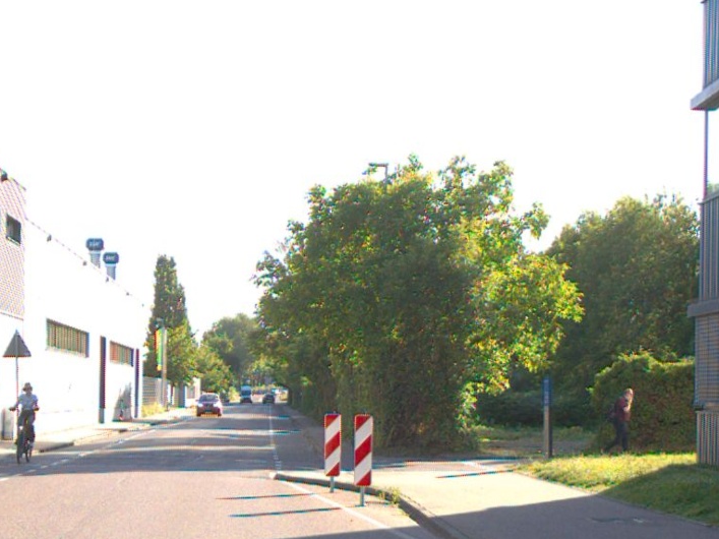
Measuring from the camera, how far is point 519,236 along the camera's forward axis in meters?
51.2

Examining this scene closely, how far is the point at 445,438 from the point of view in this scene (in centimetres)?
4640

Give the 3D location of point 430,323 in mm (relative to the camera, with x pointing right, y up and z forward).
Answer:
(1993, -1484, 46979)

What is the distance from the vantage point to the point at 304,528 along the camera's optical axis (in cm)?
1977

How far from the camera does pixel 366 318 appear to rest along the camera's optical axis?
1897 inches

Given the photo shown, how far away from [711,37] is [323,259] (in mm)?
21943

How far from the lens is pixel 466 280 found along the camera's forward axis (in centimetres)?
4661

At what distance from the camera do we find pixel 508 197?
50792 mm

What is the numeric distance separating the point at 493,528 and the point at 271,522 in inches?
117

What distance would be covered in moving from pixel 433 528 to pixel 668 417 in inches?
1050

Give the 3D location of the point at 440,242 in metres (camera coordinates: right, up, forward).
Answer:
(2.29, 0.72, 46.97)

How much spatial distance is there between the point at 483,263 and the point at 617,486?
21967mm

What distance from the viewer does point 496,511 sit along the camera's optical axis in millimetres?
21774

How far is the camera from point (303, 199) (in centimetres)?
4959

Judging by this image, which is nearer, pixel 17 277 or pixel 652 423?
pixel 652 423

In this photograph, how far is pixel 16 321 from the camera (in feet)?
179

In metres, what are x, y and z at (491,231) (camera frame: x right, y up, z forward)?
(4.01, 1.10, 51.10)

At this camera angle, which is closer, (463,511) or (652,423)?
(463,511)

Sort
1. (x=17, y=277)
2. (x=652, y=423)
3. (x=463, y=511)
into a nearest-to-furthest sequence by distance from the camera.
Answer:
1. (x=463, y=511)
2. (x=652, y=423)
3. (x=17, y=277)

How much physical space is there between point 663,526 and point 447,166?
3303cm

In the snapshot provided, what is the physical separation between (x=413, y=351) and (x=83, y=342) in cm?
3225

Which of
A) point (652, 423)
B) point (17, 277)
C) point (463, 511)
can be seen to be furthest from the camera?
point (17, 277)
